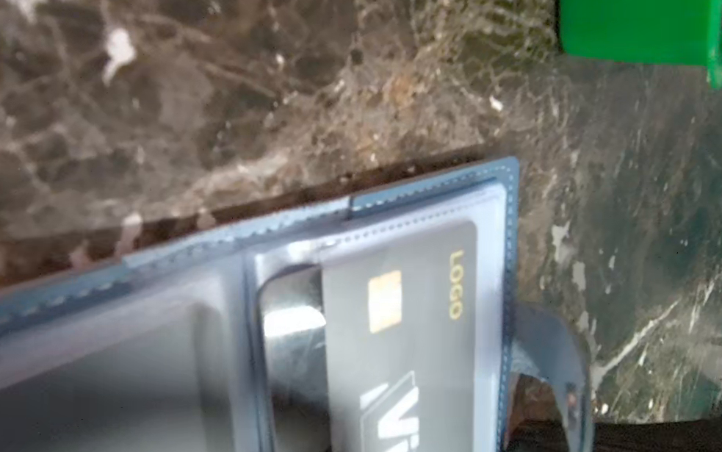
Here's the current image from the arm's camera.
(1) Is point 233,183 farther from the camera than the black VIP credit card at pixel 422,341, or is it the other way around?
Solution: the black VIP credit card at pixel 422,341
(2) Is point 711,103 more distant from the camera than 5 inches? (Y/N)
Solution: Y
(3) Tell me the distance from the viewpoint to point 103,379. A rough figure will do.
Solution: about 7 centimetres
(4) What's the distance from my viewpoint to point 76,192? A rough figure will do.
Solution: about 7 centimetres
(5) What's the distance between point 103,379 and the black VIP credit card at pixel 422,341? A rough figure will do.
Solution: about 6 centimetres
